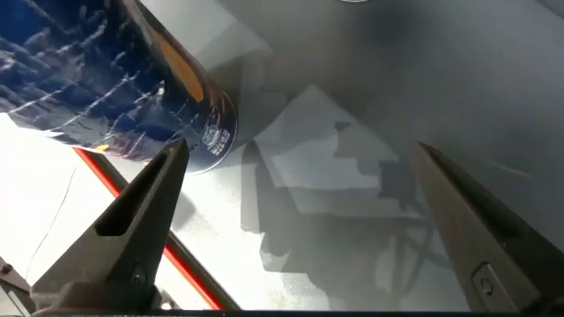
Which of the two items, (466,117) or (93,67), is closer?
(93,67)

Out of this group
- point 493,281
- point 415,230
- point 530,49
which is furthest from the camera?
point 530,49

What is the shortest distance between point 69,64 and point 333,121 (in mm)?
162

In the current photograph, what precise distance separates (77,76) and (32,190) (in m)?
0.20

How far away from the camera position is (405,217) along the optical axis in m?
0.19

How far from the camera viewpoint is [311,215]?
0.642 feet

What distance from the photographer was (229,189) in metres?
0.20

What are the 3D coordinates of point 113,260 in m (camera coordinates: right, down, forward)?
(-0.041, 0.025, 0.069)

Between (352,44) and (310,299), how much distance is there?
0.19 meters

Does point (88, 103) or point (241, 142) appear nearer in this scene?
point (88, 103)

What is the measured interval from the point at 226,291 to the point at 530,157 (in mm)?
229

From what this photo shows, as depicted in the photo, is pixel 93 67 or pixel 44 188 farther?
pixel 44 188

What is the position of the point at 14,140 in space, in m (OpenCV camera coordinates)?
(-0.220, -0.014, 0.237)

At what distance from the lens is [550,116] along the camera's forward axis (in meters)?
0.21

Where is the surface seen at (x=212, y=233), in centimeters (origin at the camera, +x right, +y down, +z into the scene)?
(-4.6, 5.2, 19.6)

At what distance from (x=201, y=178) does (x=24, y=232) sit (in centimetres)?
14.6

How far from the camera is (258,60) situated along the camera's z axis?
0.22 metres

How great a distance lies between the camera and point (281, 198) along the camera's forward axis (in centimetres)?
19.9

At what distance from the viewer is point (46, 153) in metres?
0.23

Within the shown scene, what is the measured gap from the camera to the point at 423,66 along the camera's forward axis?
215 mm

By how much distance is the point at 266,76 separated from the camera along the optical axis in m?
0.22

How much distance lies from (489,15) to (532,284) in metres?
0.23

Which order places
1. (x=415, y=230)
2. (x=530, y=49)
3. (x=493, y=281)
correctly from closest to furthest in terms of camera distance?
(x=493, y=281), (x=415, y=230), (x=530, y=49)
